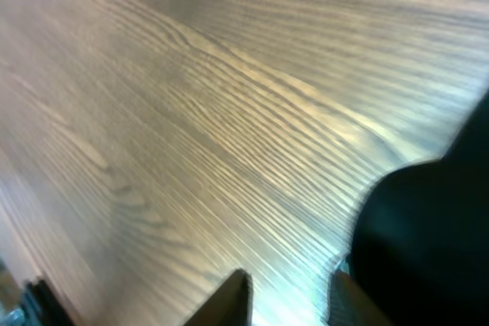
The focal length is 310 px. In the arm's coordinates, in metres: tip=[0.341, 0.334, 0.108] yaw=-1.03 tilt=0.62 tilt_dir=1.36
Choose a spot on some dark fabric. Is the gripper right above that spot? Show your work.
Dark fabric: pixel (461, 285)
Spot straight below the gripper: (371, 227)
Offset right in the picture ≈ 0.049 m
Offset up in the picture ≈ -0.026 m
Picture right, in the arm's axes = (cos(yaw), sin(yaw)) = (cos(-1.03), sin(-1.03)) = (0.515, -0.857)
Picture up, in the arm's axes = (-sin(yaw), cos(yaw)) = (0.857, 0.515)
Move = offset right * picture right + offset up * picture up = 0.049 * (0.515, -0.857) + (-0.026) * (0.857, 0.515) = (0.003, -0.055) m
Target = tip + move = (0.341, 0.334) + (0.003, -0.055) = (0.344, 0.279) m
Distance to move = sqrt(0.003^2 + (-0.055)^2) = 0.055 m
Lined up (within 0.02 m)? 0.055 >= 0.02, so no
